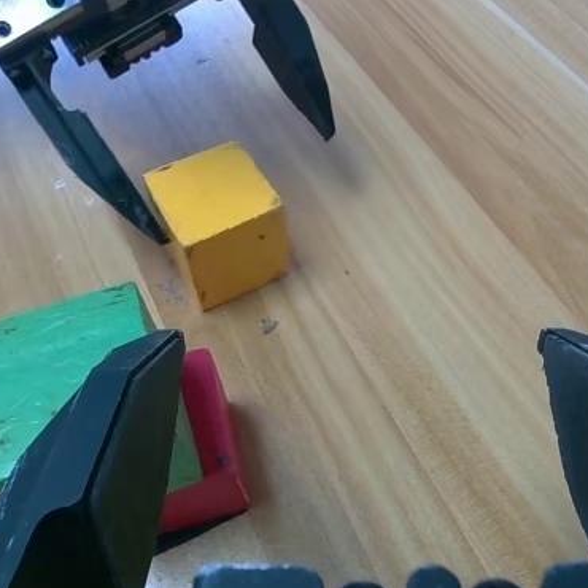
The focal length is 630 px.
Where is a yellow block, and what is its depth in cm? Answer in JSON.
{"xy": [221, 210], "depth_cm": 22.0}
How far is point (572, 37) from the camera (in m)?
0.324
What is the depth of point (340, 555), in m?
0.194
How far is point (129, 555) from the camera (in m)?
0.089
